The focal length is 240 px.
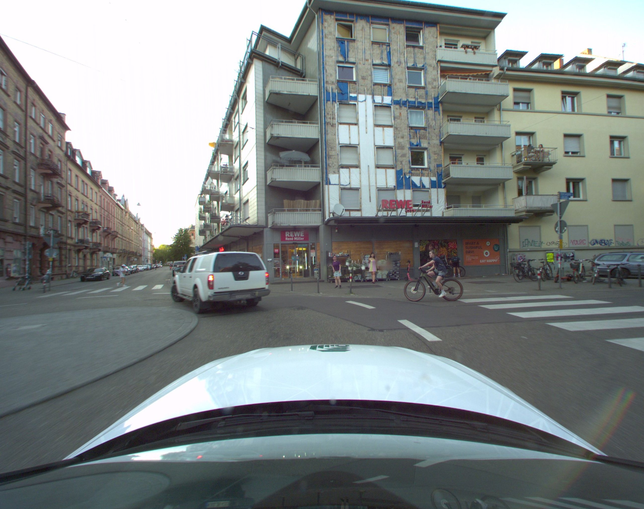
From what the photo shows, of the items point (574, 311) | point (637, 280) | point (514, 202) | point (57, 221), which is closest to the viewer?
point (574, 311)

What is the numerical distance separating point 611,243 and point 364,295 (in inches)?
846

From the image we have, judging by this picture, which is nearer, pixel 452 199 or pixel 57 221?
pixel 452 199

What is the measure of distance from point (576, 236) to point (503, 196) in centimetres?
642

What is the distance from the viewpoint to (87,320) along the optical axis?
5.93 metres

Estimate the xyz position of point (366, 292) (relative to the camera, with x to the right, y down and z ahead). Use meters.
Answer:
(1.69, 1.62, 10.10)

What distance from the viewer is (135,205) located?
89.6ft

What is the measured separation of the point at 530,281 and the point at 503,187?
7667 mm

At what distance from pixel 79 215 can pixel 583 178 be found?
5641 centimetres

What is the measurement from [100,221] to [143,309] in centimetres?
4663

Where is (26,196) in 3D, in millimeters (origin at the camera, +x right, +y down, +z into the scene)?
(-27170, -5037, 21844)

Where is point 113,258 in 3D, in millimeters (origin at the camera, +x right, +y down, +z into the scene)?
(-46677, 1164, 52773)

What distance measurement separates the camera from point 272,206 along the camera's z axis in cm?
1581

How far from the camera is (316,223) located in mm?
15111

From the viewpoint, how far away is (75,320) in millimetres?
5929

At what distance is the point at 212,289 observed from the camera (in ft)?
20.3

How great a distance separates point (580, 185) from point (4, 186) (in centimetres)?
4429

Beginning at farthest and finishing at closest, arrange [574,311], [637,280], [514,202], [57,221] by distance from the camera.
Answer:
[57,221]
[514,202]
[637,280]
[574,311]

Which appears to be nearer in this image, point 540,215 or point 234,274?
point 234,274

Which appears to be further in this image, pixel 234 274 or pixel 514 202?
pixel 514 202

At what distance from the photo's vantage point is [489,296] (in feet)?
27.6

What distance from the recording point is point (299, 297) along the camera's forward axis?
31.3 feet

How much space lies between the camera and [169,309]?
23.6ft
